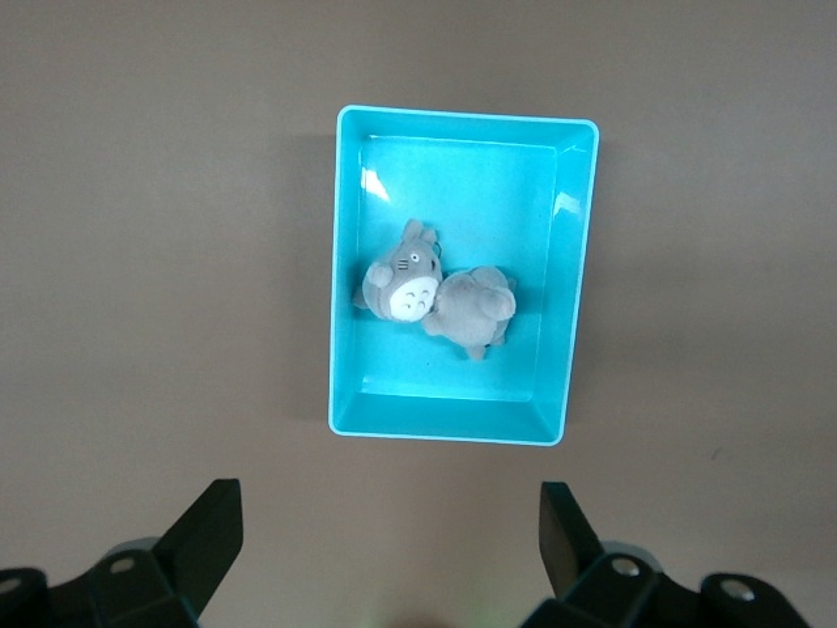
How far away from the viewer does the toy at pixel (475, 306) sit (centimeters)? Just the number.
51.4
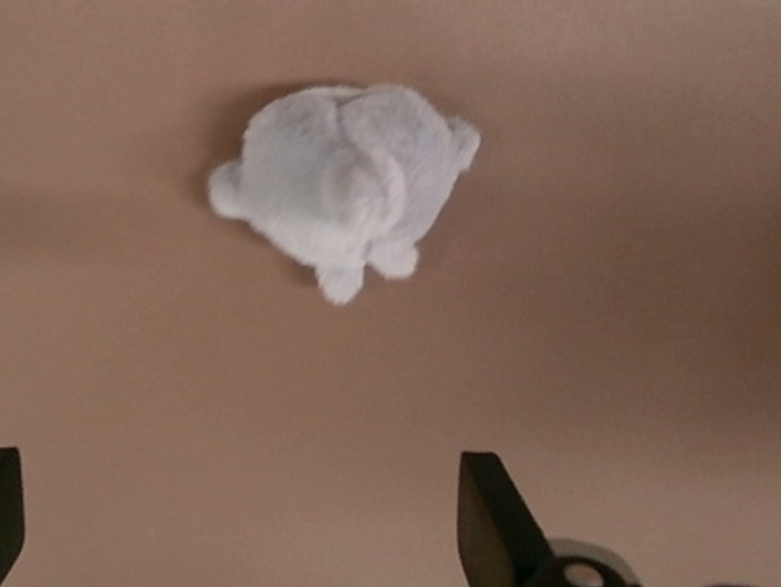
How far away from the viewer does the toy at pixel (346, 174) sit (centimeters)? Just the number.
29.5
